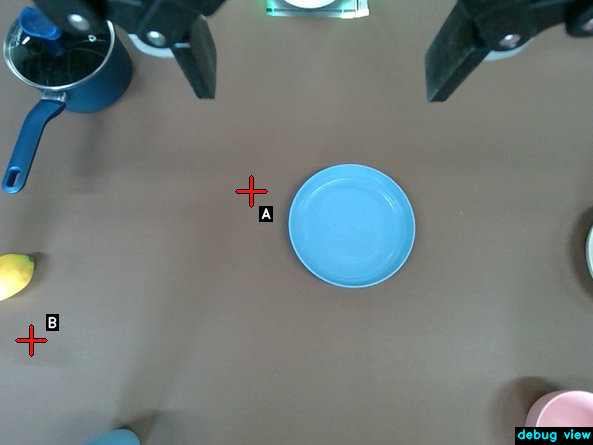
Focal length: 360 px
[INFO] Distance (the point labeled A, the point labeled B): 41.1 centimeters
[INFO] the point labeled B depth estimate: 54.6 centimeters
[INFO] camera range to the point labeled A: 60.3 centimeters
